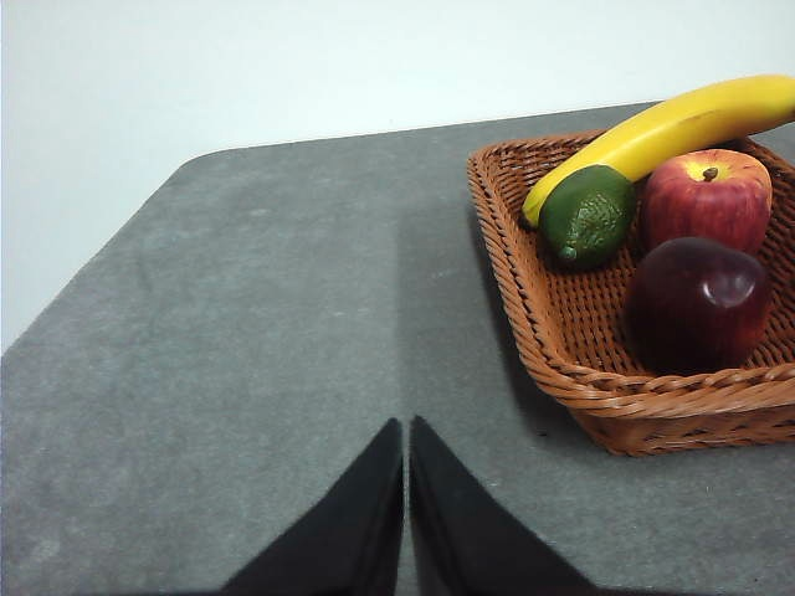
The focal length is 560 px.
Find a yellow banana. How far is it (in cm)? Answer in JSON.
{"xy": [724, 111], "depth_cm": 36.4}
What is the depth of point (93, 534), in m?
0.249
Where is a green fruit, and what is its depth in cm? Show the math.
Position in the image: (586, 216)
Edge pixels: (552, 190), (621, 241)
Size in pixels = √((621 − 552)² + (241 − 190)²) = 86 px
True size ≈ 5.3 cm
Depth = focal length × true size / size in pixels = 560 × 5.3 / 86 = 34.5 cm
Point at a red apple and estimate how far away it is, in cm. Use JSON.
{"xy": [711, 193], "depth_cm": 30.5}
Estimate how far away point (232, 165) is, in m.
0.671
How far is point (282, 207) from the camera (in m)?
0.538
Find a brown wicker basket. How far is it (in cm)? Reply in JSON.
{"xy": [564, 316], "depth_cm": 33.1}
